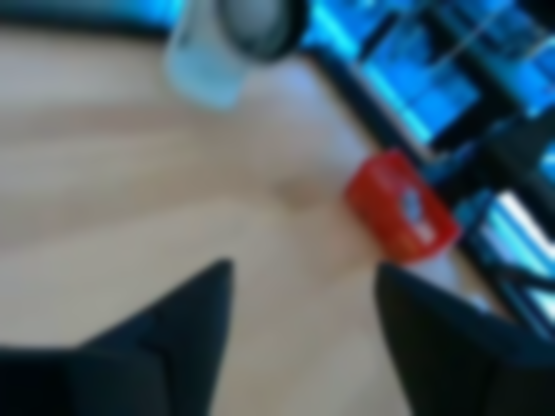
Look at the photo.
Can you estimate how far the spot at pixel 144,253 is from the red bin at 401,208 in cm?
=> 31.9 cm
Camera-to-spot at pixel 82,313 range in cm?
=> 26.4 cm
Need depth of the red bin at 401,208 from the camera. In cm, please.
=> 48.0 cm
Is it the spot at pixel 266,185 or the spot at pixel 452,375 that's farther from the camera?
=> the spot at pixel 266,185
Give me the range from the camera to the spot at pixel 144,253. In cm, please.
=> 31.7 cm
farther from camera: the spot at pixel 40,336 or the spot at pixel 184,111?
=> the spot at pixel 184,111
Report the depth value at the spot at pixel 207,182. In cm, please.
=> 40.2 cm
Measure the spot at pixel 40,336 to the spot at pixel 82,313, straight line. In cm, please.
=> 2.9 cm
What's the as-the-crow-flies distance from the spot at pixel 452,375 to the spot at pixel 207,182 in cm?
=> 35.6 cm
